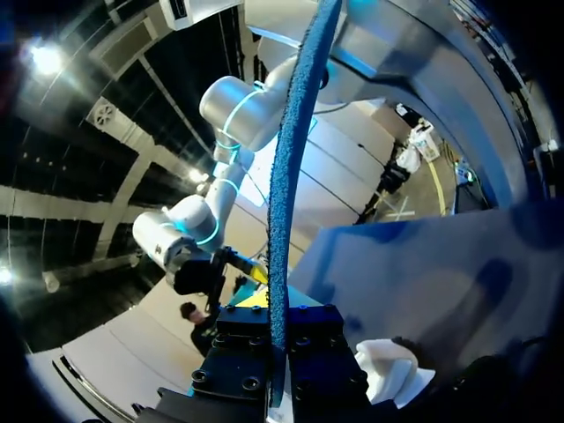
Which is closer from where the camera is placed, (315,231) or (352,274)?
(352,274)

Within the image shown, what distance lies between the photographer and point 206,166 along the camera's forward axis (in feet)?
16.82

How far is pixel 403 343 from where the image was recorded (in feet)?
0.63

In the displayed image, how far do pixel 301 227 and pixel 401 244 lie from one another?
1.94 meters

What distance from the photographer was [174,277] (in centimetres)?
23.9

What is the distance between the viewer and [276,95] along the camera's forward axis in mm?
339

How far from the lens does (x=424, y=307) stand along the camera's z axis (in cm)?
20.4

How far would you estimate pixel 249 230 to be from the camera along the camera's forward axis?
2379 millimetres

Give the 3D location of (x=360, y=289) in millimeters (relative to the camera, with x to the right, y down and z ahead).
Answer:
(195, 179, 399)

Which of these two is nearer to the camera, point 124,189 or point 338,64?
point 338,64

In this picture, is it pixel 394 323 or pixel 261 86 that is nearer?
pixel 394 323

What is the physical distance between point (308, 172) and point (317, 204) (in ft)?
1.38

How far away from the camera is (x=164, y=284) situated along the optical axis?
7.711ft

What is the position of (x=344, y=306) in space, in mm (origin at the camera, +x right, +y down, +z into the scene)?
(160, 227, 411)

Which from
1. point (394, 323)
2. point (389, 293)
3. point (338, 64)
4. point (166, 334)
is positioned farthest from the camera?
point (166, 334)

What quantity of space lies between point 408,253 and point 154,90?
4579 millimetres

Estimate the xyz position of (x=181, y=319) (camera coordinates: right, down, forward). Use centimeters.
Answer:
(-142.1, 148.0, 208.8)

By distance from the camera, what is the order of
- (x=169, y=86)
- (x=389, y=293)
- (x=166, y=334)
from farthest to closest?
(x=169, y=86)
(x=166, y=334)
(x=389, y=293)

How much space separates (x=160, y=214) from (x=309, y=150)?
6.966ft

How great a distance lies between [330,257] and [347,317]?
0.33 metres

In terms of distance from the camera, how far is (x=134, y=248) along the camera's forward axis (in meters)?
4.21

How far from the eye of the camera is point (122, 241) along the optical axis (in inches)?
145.07

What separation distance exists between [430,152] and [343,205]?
1297 millimetres
